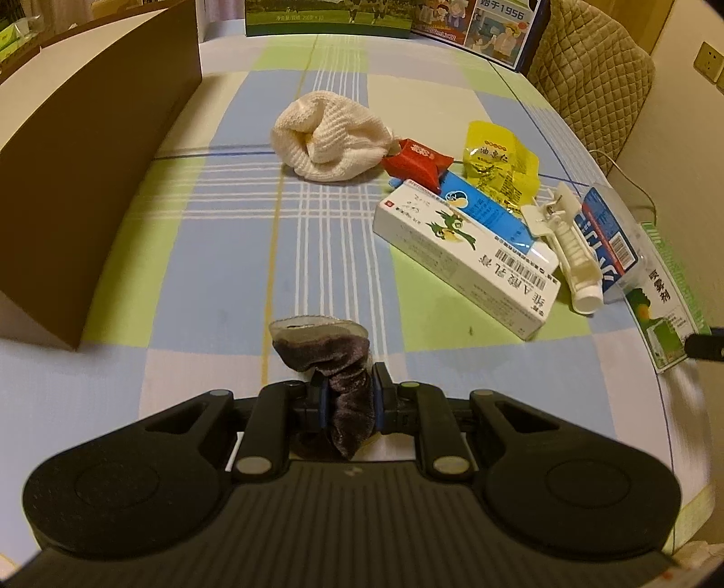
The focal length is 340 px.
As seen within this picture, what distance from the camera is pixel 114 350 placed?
0.16m

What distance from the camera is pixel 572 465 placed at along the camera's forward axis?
51 mm

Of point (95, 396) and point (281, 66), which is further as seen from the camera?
point (281, 66)

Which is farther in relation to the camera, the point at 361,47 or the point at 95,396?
the point at 361,47

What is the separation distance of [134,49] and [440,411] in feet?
0.96

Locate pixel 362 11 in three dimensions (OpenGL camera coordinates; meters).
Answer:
(0.014, 0.439, -0.406)

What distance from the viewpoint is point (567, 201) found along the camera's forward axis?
7.52 inches

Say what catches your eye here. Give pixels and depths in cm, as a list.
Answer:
- dark velvet scrunchie (337, 375): 12.2 cm
- white box (466, 258): 18.9 cm
- table (218, 253): 20.3 cm

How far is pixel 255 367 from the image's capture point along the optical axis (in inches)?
6.63

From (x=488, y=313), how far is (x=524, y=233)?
0.207 ft

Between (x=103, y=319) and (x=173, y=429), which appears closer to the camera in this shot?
(x=173, y=429)

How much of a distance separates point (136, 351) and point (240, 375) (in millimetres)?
66

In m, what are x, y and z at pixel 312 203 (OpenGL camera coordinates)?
(-0.030, 0.059, -0.235)

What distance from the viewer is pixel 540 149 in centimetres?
32.4

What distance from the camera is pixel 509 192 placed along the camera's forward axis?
0.25 metres

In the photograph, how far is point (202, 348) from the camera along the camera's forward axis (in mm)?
170

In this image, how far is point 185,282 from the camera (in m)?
0.19

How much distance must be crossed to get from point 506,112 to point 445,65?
13.4cm
